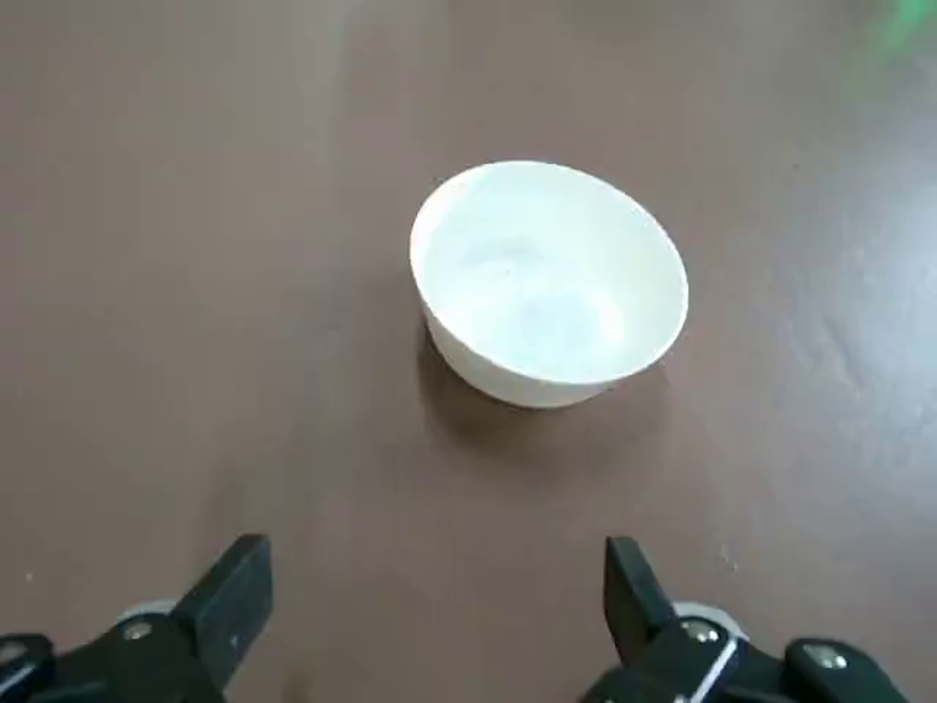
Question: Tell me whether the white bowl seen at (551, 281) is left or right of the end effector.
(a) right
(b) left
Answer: a

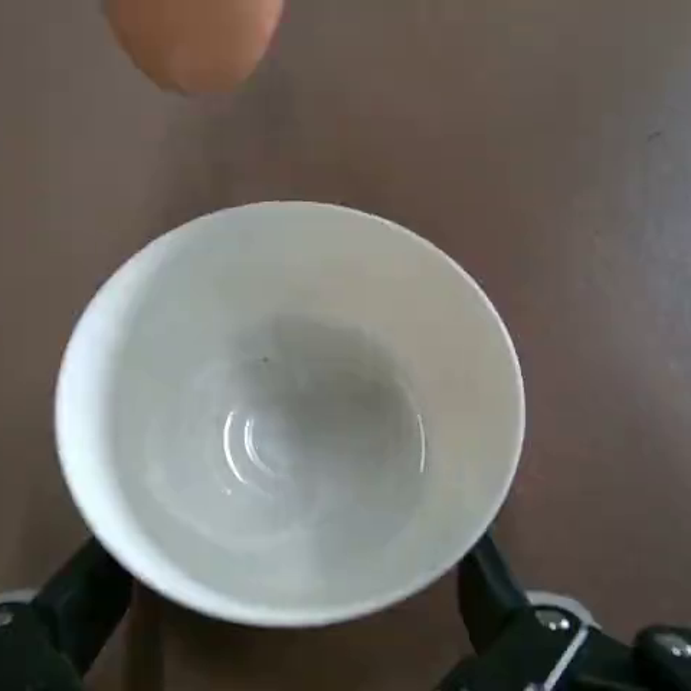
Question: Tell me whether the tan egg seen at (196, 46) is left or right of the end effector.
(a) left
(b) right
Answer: a

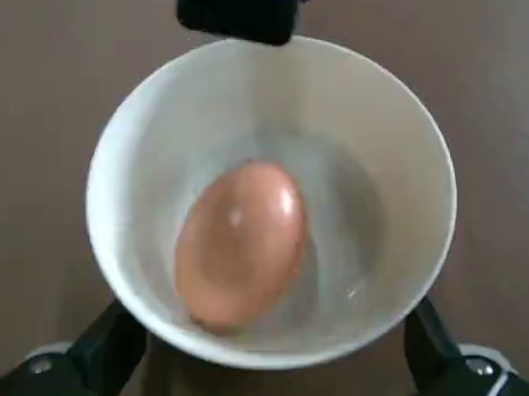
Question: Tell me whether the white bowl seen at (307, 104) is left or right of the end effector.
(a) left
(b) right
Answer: b

